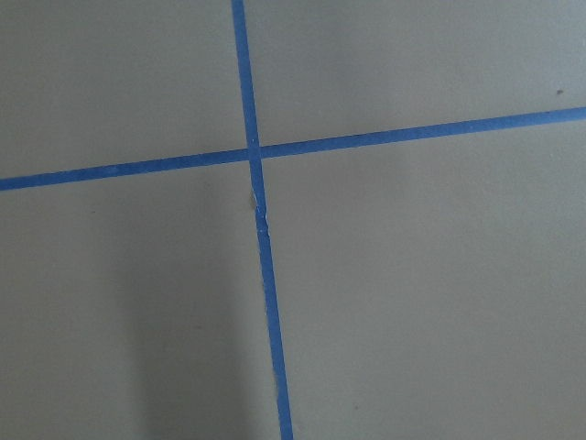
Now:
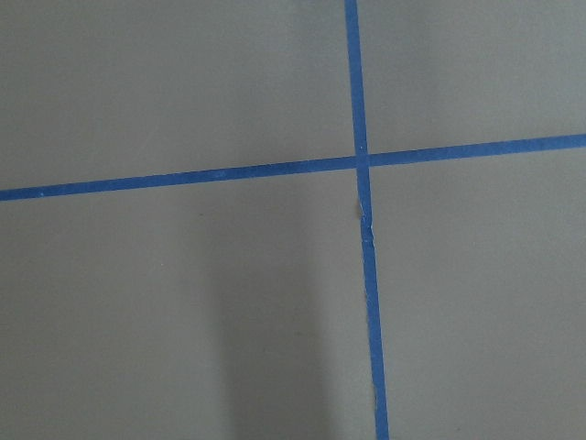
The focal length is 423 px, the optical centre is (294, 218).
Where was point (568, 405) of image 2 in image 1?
[454, 376]
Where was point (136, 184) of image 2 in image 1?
[23, 183]
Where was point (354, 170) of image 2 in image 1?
[247, 162]
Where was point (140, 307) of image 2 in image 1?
[32, 312]
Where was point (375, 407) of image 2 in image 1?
[277, 394]
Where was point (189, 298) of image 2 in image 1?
[83, 299]
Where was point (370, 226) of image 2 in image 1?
[264, 217]
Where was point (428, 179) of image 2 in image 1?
[318, 168]
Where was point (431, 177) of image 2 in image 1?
[320, 167]
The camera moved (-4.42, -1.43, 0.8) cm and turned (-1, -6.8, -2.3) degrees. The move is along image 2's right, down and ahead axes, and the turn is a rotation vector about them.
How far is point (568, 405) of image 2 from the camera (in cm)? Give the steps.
Same point in image 1: (454, 376)
Lens distortion: small
Corrected for the turn = (454, 376) rotated by (1, 6.8, 2.3) degrees = (506, 383)
Shift in x = 506 − 568 = -62 px
Pixels from centre = 506 − 294 = 212 px
Depth = (focal length × move right − pixels from centre × move ahead) / shift = (423 × (-4.42) − 212 × 0.8) / (-62) = (-1869.66 − 169.6) / (-62) = -2039.26 / (-62) = 32.9 cm
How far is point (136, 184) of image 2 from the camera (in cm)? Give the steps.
Same point in image 1: (23, 183)
Lens distortion: small
Corrected for the turn = (23, 183) rotated by (1, 6.8, 2.3) degrees = (90, 169)
Shift in x = 90 − 136 = -46 px
Pixels from centre = 90 − 294 = -204 px
Depth = (focal length × move right − pixels from centre × move ahead) / shift = (423 × (-4.42) − (-204) × 0.8) / (-46) = (-1869.66 − (-163.2)) / (-46) = -1706.46 / (-46) = 37.1 cm
